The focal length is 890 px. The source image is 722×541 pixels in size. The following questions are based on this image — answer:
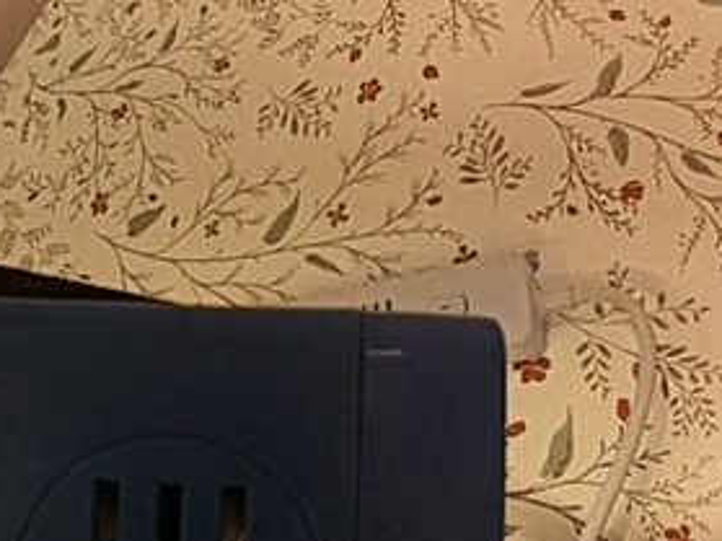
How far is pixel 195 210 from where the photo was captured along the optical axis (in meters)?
0.537

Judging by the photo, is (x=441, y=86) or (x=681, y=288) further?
(x=441, y=86)

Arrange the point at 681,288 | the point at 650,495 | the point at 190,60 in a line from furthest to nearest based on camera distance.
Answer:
1. the point at 190,60
2. the point at 681,288
3. the point at 650,495

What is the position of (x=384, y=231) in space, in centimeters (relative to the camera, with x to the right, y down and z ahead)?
(1.2, -2.0, 46.4)

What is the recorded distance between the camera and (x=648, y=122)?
41.3 centimetres

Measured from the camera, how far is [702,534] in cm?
33.0

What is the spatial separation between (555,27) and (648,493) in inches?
9.78

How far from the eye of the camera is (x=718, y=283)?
36.7 centimetres

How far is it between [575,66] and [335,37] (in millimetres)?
164

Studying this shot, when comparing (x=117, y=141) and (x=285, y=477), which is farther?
(x=117, y=141)

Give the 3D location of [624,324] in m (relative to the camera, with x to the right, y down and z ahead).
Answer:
(0.118, 0.024, 0.381)

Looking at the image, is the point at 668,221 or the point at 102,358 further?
the point at 668,221

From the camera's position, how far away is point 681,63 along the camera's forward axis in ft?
1.363

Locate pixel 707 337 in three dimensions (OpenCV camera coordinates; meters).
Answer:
(0.149, 0.029, 0.361)

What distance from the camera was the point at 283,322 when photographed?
9.0cm

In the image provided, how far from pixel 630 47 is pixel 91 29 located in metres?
0.445

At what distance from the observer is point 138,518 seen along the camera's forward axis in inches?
3.29

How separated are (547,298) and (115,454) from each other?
33.8 cm

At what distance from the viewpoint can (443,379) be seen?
9.1 cm

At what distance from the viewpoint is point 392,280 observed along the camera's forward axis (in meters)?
0.448

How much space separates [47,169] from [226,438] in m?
0.597

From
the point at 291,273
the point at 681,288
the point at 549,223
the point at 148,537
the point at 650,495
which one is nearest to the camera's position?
the point at 148,537

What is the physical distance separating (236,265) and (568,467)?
8.95 inches
